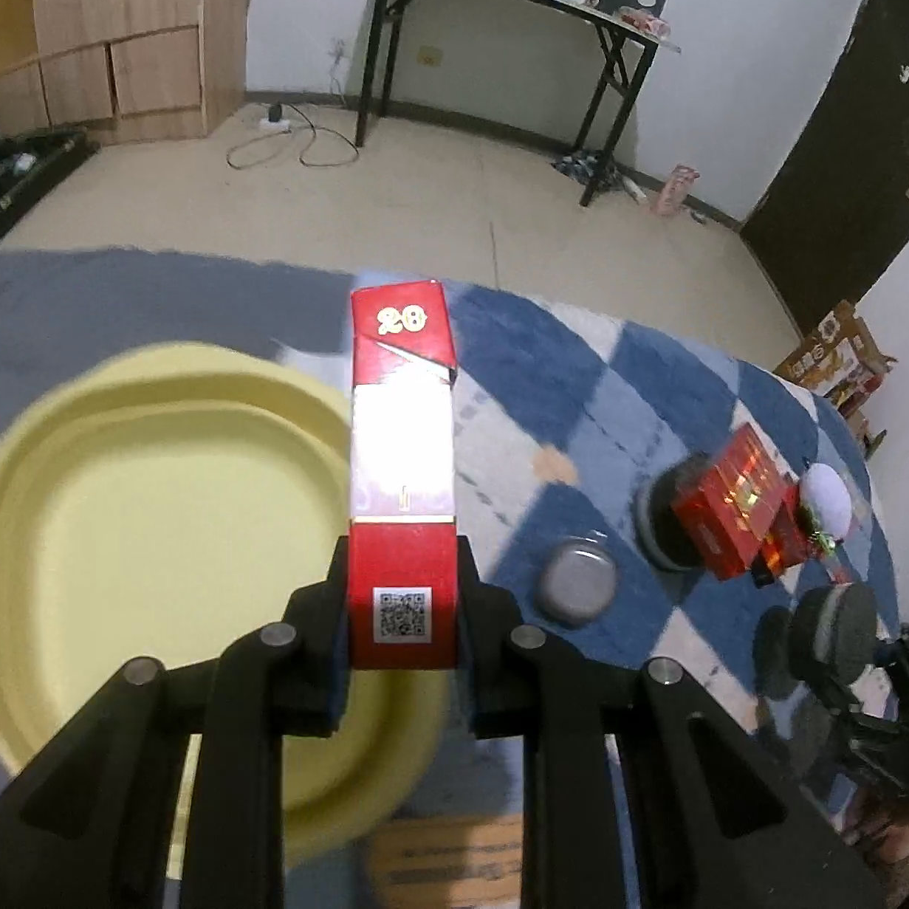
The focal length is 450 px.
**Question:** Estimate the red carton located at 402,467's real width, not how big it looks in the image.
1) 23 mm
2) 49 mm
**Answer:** 1

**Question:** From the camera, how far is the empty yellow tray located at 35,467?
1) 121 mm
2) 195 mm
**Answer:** 2

